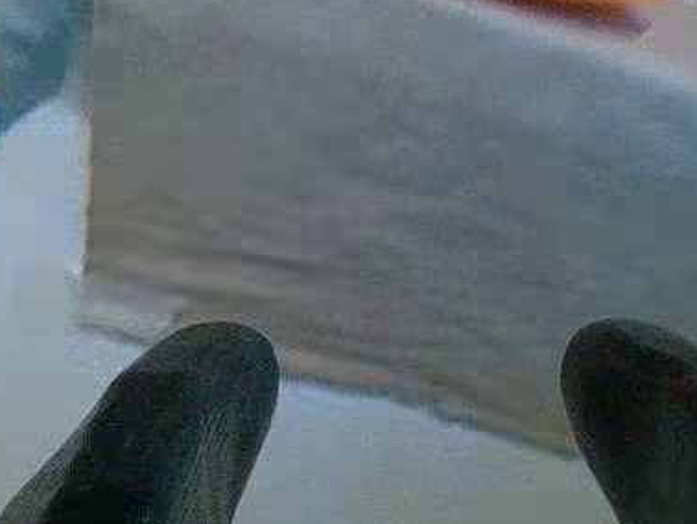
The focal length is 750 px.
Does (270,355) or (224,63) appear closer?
(270,355)

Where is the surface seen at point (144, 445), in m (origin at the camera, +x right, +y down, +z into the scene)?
(-0.018, 0.016, 0.067)

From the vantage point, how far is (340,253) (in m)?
0.31

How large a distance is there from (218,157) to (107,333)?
0.381ft

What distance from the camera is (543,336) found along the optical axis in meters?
0.33

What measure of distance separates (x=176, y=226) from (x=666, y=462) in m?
0.26

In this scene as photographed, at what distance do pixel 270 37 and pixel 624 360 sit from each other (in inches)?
8.03

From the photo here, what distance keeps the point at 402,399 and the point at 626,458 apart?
27.9 cm

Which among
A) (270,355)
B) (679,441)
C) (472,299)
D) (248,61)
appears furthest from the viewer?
(472,299)

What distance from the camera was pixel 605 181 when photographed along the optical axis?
28.6 centimetres

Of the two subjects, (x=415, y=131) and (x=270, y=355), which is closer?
(x=270, y=355)

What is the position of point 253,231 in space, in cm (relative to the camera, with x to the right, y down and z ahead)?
(-3.9, -1.3, 31.0)

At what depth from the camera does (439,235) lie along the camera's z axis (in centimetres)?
30.4

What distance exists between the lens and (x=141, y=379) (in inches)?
3.12

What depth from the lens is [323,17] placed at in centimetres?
25.8

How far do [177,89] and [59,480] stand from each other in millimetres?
228

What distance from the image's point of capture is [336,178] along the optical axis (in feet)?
0.96

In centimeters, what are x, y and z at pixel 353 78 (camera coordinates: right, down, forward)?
(0.2, -6.5, 26.8)

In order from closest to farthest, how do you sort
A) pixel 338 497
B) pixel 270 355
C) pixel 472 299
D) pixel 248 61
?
pixel 270 355 → pixel 248 61 → pixel 472 299 → pixel 338 497

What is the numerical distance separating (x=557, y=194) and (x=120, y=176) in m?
0.17

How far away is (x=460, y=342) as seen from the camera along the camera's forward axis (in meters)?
0.34

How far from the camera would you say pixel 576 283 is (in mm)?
314
